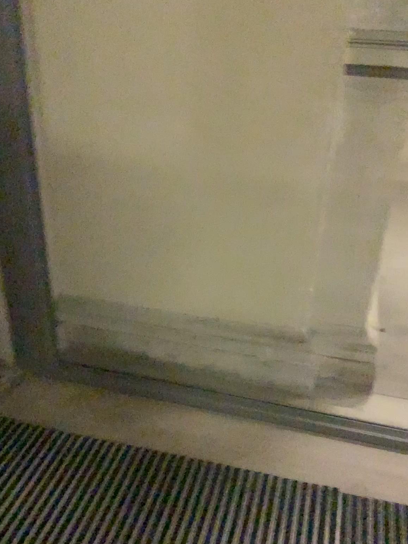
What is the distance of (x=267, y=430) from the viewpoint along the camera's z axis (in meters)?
2.03

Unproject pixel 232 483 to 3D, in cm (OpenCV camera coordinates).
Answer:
(9, 69, 181)

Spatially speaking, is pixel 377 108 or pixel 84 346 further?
pixel 84 346

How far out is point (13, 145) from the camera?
1.85 metres

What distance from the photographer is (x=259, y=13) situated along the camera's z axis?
68.3 inches

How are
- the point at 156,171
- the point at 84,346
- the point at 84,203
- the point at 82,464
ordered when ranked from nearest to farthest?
the point at 82,464 < the point at 156,171 < the point at 84,203 < the point at 84,346

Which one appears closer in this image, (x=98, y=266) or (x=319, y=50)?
(x=319, y=50)

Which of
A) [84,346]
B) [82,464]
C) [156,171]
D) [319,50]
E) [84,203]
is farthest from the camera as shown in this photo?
[84,346]

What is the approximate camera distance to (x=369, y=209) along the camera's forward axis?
6.55ft

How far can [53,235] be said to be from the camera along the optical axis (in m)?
2.30

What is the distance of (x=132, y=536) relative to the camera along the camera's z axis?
163 centimetres

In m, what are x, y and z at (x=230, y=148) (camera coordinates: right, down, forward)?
(0.09, -0.43, 1.95)

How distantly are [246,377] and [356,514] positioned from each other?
716 mm

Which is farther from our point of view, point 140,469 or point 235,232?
point 235,232

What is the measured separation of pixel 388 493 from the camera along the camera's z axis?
1.78m

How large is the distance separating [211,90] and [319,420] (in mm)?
1244

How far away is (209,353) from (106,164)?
2.81 ft

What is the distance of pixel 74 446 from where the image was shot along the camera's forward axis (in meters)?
1.94

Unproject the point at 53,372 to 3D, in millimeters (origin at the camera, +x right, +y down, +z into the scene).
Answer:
(-620, 414, 2304)

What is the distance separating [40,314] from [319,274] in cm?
111

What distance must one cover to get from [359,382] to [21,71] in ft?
5.54

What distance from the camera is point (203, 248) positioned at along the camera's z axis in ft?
7.05

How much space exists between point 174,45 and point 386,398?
5.07ft
